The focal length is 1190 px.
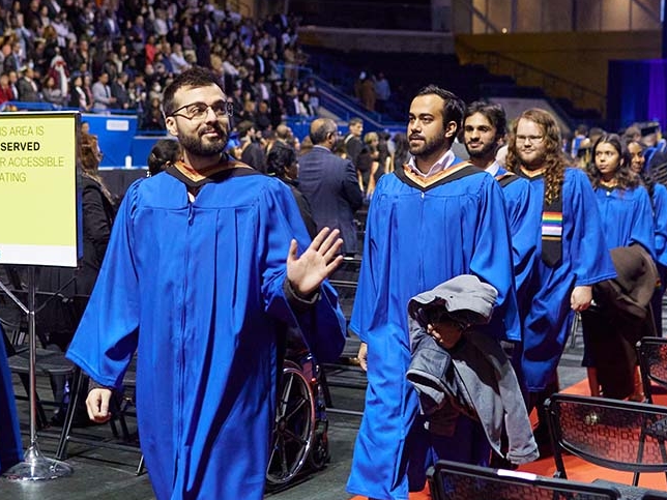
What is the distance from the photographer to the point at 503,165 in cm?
682

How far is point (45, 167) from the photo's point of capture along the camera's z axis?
19.2ft

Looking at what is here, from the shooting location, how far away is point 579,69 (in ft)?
112

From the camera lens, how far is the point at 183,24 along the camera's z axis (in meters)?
25.6

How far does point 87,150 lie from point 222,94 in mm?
3767

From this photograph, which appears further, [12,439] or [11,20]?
[11,20]

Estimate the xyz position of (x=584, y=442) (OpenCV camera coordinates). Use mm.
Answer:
(873, 672, 4190)

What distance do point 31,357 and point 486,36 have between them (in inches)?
1201

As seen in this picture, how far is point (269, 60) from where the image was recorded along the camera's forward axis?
91.3 ft

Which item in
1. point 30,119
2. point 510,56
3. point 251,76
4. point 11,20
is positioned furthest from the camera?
point 510,56

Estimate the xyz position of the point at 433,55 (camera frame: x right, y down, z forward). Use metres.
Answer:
(2.85, -5.58, 34.35)

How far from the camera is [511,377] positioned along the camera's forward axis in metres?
4.30

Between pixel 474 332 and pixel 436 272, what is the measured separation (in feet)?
1.11

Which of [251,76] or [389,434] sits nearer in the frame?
[389,434]

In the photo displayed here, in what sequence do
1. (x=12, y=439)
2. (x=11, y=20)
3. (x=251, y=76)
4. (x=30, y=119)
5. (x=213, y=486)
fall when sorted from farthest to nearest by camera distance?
(x=251, y=76), (x=11, y=20), (x=30, y=119), (x=213, y=486), (x=12, y=439)

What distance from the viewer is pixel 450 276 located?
452 centimetres

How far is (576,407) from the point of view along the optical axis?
162 inches

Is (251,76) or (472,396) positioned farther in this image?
(251,76)

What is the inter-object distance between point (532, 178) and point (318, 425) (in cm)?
165

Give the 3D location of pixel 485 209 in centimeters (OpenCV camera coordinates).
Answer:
(56, -15, 446)

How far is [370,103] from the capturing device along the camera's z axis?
30.3 meters

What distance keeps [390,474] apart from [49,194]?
2.44 metres

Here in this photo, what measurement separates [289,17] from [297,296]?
29306 millimetres
